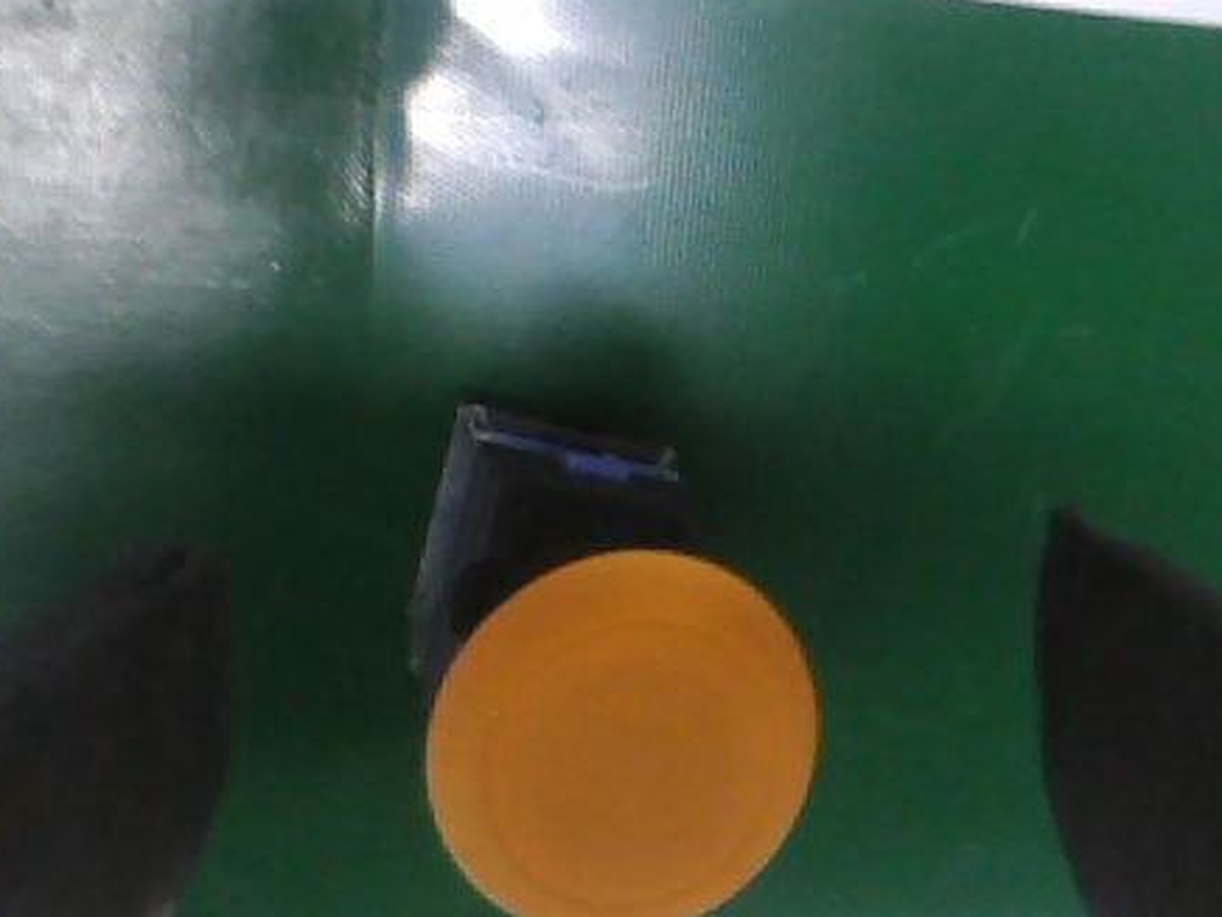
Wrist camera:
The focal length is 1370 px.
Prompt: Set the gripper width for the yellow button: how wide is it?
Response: Around 38 mm, I'd say.

